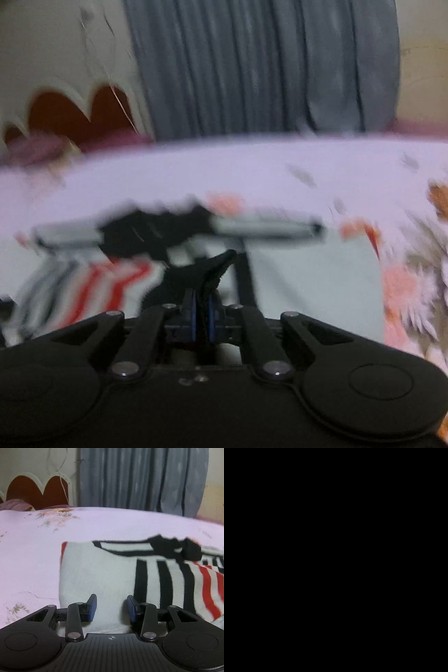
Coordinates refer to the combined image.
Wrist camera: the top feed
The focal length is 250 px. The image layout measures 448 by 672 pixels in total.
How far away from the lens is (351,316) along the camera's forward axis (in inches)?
6.87

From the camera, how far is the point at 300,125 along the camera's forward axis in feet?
4.59

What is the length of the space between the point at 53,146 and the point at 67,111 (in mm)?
444

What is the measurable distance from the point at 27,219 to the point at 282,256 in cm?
43.1

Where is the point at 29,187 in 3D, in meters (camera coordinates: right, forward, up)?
(-0.445, 0.457, 0.090)

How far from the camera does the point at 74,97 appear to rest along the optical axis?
1368 millimetres

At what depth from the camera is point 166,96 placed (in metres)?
1.36

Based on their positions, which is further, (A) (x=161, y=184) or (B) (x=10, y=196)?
(B) (x=10, y=196)

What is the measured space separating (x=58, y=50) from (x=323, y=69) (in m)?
1.70

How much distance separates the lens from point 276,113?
1.38 m

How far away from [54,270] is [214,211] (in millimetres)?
208

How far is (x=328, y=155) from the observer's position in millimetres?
387

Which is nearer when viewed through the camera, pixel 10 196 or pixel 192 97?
pixel 10 196

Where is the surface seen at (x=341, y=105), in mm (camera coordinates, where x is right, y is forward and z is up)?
(706, 1275, 701)

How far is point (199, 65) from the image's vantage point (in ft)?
4.06

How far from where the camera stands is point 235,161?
1.324 feet

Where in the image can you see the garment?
(211, 272)

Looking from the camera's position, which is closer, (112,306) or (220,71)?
(112,306)
